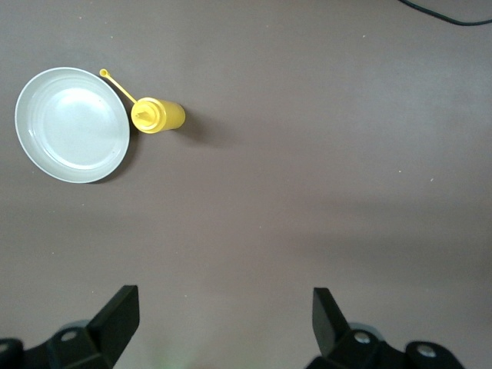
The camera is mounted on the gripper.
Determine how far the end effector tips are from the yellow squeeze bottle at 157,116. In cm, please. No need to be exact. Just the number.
30
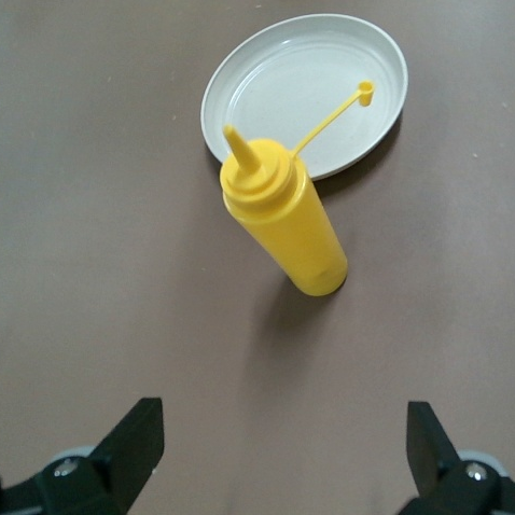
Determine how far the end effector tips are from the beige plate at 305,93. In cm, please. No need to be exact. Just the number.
33
